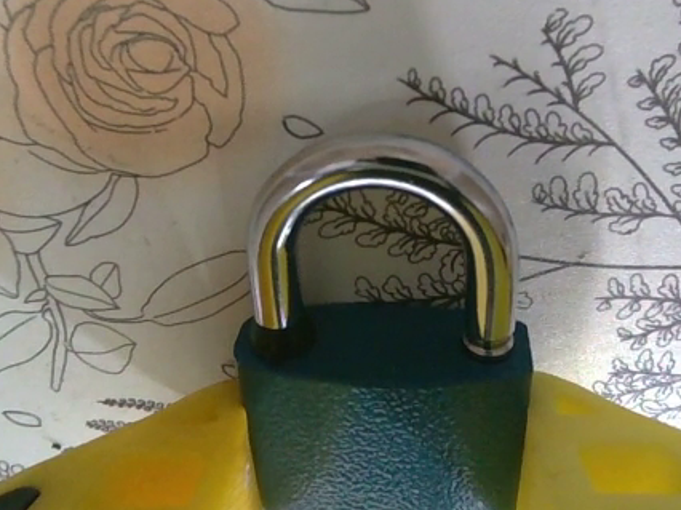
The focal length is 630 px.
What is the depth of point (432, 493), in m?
0.08
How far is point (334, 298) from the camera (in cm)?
8.5
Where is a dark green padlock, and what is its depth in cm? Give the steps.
Position in the image: (386, 408)
Edge pixels: (235, 346), (528, 346)
Size in the image = 528 - 235 = 293 px
Actual size ~ 3.9 cm
Distance = focal length * actual size / size in the image = 630 * 3.9 / 293 = 8.4 cm
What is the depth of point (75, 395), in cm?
9.3
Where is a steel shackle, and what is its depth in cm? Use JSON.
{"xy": [400, 163], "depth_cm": 6.9}
